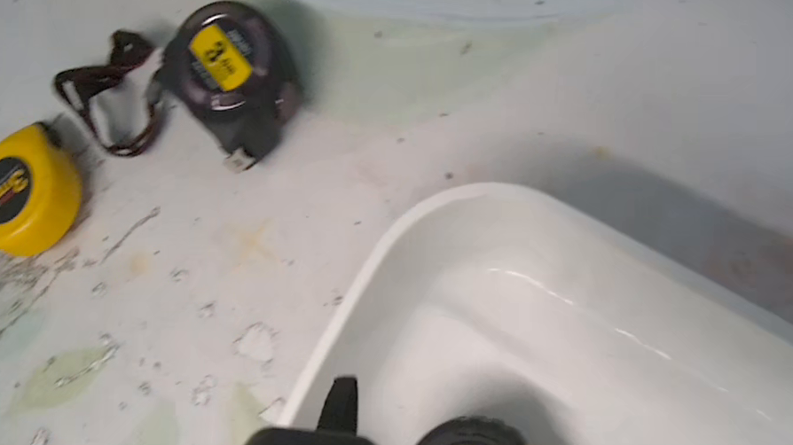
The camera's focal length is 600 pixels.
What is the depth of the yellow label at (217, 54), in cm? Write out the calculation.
Actual size ≈ 3.3 cm
Edge pixels: (199, 32), (242, 84)
Size in pixels = √((242 − 199)² + (84 − 32)²) = 67 px
Depth = focal length × actual size / size in pixels = 600 × 3.3 / 67 = 29.6 cm
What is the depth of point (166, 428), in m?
0.303
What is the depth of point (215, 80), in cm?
28.1
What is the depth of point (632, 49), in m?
0.290
